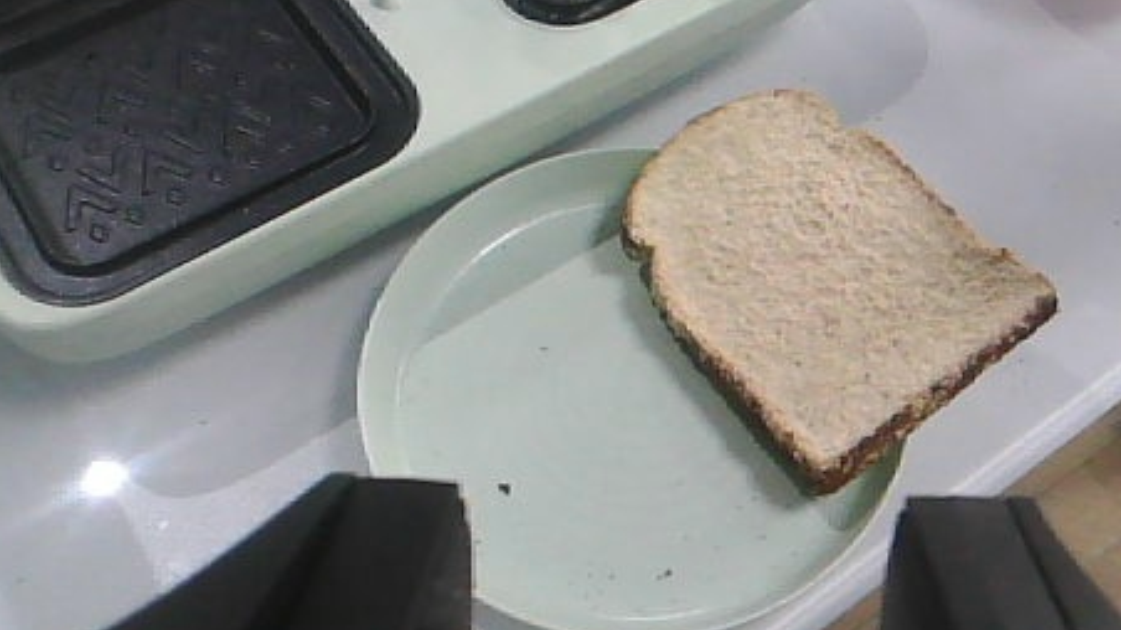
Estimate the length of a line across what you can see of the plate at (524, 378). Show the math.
Physical size ~ 17.5 cm
Edge pixels: (437, 224), (761, 613)
Size in pixels = sqrt((761 - 437)**2 + (613 - 224)**2) = 506 px
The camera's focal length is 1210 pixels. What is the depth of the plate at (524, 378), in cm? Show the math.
Depth = focal length * physical size / size in pixels = 1210 * 17.5 / 506 = 41.8 cm
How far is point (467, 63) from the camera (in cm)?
42.3
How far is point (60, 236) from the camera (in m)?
0.382
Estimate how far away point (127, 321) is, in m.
0.373
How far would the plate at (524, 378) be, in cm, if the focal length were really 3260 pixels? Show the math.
Depth = focal length * physical size / size in pixels = 3260 * 17.5 / 506 = 112.7 cm
